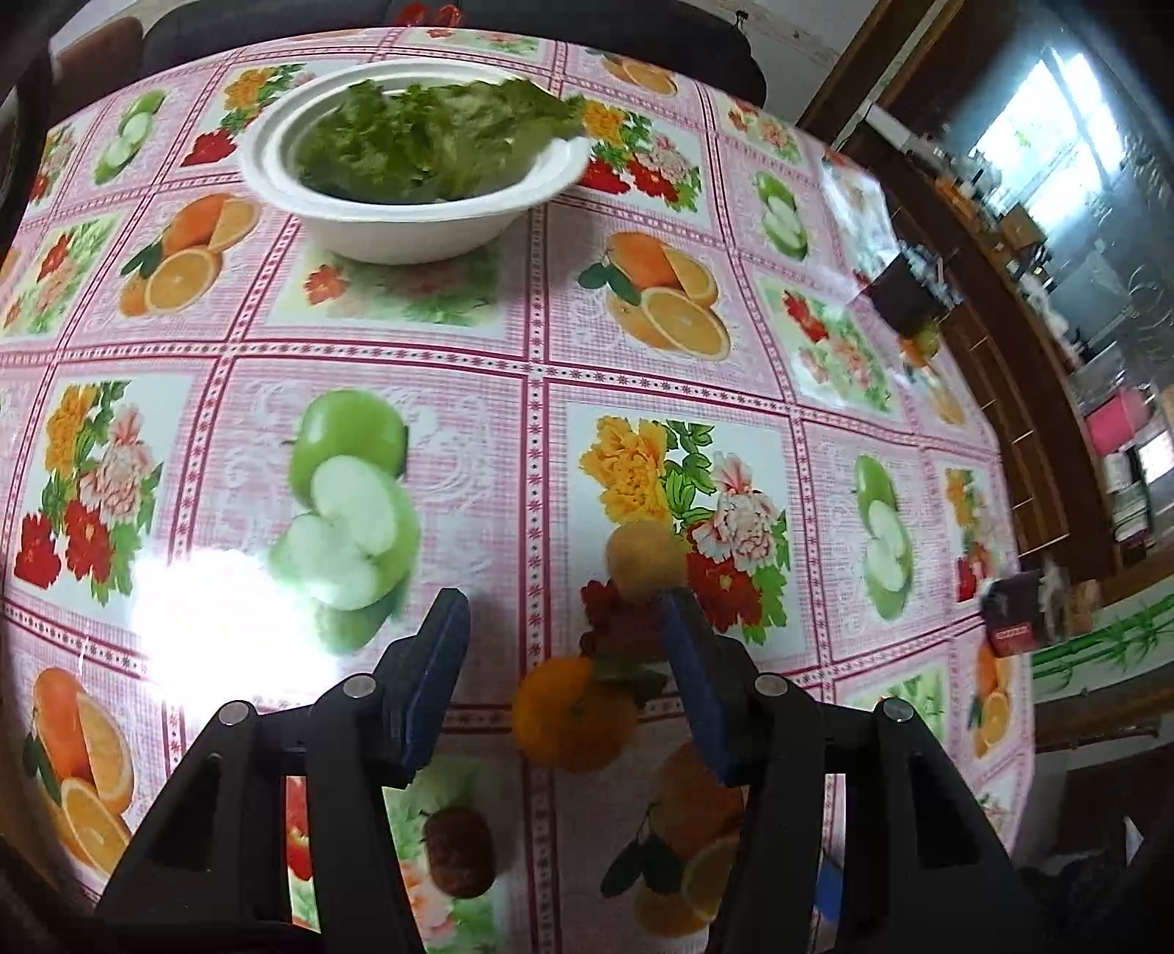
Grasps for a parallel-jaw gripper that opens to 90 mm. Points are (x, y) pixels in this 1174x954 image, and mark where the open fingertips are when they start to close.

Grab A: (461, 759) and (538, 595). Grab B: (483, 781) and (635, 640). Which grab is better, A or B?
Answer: B

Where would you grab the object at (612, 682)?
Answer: [[517, 787], [605, 633]]

